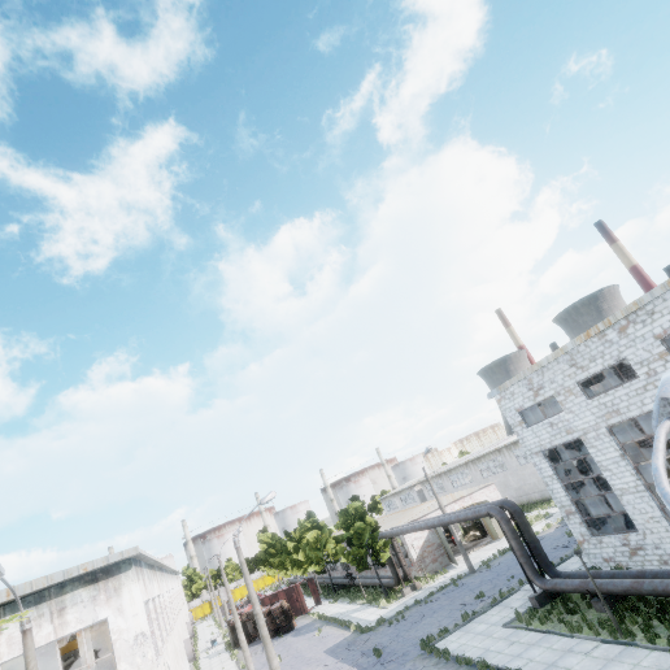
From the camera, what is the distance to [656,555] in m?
19.8

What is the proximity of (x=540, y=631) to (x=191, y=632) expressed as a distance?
48.9 meters

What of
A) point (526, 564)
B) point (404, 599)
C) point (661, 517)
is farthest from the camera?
point (404, 599)

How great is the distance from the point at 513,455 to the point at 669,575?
40273 mm

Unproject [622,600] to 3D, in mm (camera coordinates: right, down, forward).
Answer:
(12819, 11967, 18096)

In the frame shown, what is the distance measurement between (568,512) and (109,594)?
2403cm

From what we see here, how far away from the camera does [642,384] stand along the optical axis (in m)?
19.2

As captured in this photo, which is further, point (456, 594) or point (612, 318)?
point (456, 594)

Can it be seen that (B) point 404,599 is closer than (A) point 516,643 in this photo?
No

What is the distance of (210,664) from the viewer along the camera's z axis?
38703 mm

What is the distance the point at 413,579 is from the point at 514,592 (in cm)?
1253

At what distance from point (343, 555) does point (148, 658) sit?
74.1 feet

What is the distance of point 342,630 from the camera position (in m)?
31.7

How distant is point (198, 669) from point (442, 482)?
149 feet

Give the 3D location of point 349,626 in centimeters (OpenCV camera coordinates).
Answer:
(116, 2305, 3090)

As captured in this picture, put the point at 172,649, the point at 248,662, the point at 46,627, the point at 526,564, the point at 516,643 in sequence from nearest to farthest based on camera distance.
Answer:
1. the point at 46,627
2. the point at 516,643
3. the point at 526,564
4. the point at 172,649
5. the point at 248,662

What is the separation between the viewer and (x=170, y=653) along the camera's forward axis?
882 inches

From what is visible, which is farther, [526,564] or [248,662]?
[248,662]

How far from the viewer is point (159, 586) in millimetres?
26546

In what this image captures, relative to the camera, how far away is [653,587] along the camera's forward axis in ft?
51.5

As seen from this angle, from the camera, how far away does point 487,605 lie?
24031mm

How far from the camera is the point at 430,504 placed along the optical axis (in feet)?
137

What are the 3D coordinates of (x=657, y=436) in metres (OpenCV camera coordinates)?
(2.43, 0.79, 3.17)
